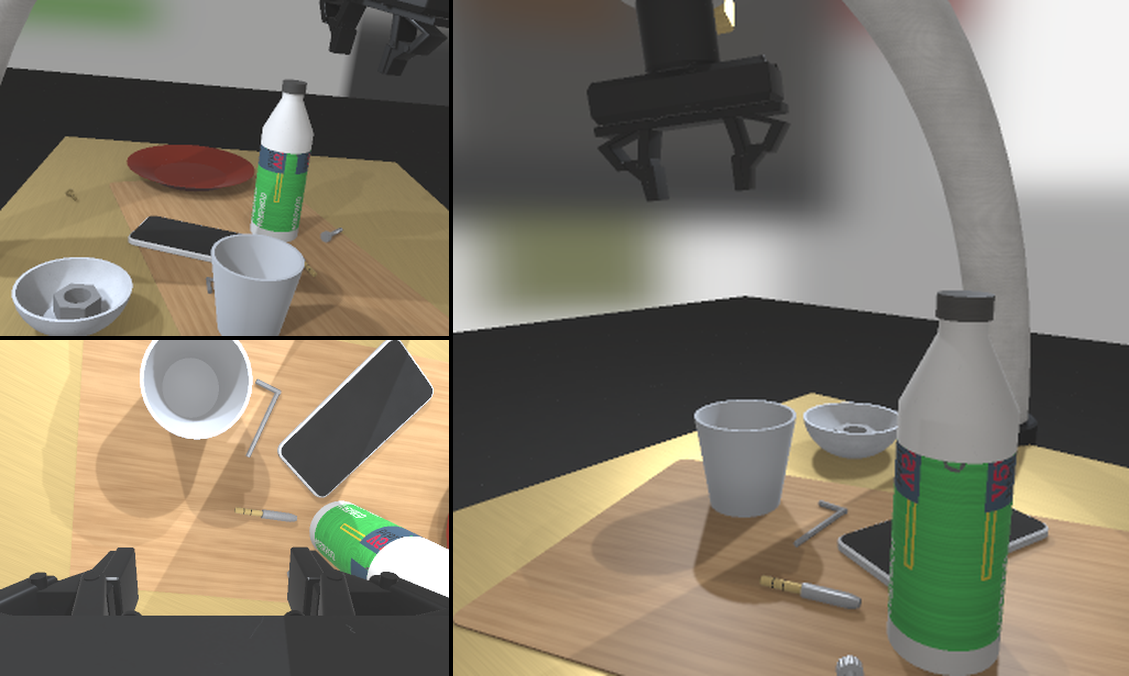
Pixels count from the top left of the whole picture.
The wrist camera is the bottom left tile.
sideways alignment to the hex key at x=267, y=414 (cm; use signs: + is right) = 5.4
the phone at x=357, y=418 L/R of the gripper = right
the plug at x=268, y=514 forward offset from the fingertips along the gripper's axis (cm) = 25.2
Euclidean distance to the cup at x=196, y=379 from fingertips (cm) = 26.7
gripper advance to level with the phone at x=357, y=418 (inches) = 10.6
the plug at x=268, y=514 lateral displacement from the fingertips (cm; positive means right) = 5.9
